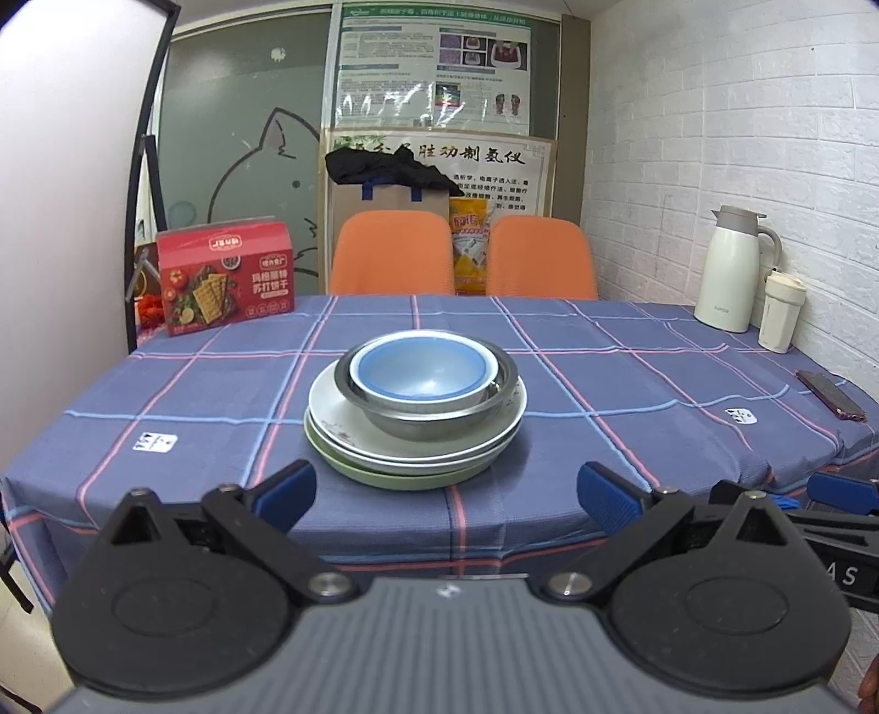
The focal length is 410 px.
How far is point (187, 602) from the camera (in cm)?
4.4
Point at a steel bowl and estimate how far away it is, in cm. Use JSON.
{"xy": [413, 427], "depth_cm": 27.5}
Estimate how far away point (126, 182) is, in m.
0.55
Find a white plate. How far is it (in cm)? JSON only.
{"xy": [337, 417], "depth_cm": 29.8}
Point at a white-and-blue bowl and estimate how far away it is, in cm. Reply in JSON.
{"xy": [413, 370], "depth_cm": 36.3}
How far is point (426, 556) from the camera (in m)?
0.25
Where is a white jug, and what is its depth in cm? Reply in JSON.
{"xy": [730, 273], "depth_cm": 66.8}
